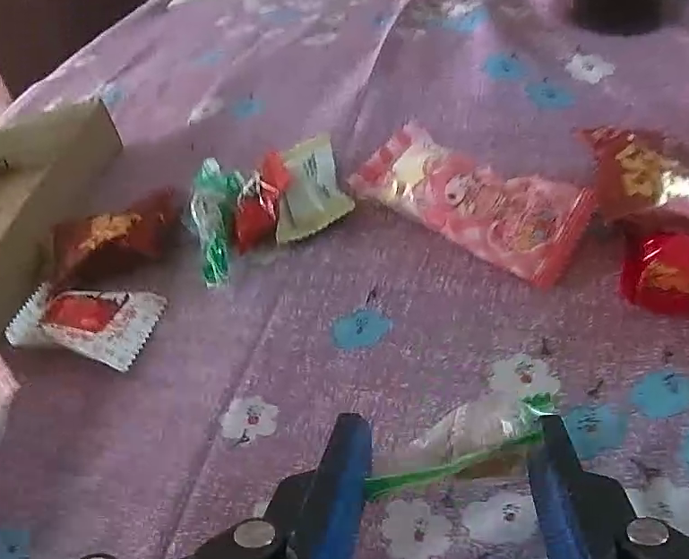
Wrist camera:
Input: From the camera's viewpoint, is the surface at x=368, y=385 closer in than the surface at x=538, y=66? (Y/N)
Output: Y
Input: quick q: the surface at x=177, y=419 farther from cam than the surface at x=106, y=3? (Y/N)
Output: N
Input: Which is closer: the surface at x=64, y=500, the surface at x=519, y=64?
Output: surface at x=64, y=500
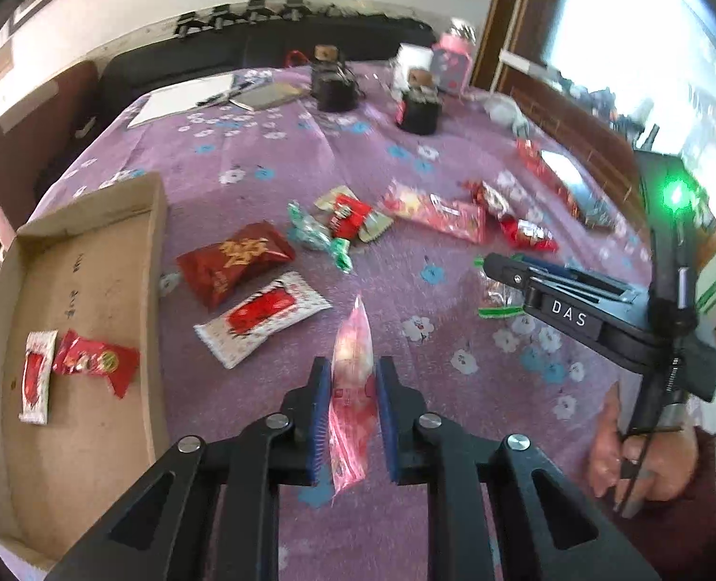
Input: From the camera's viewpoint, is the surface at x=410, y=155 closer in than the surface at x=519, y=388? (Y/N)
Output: N
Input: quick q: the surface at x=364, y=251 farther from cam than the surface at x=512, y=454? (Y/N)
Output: Y
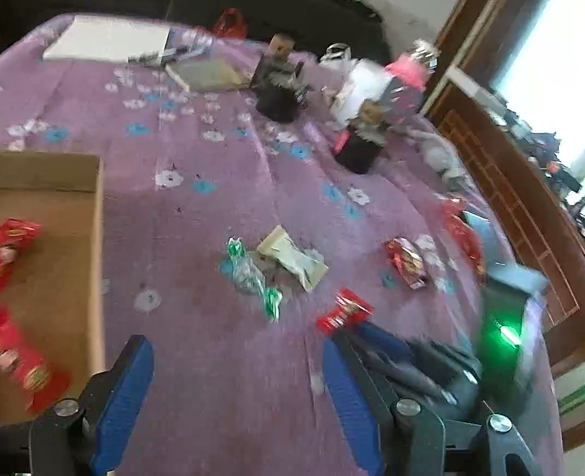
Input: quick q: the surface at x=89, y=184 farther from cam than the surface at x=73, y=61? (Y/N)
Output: N
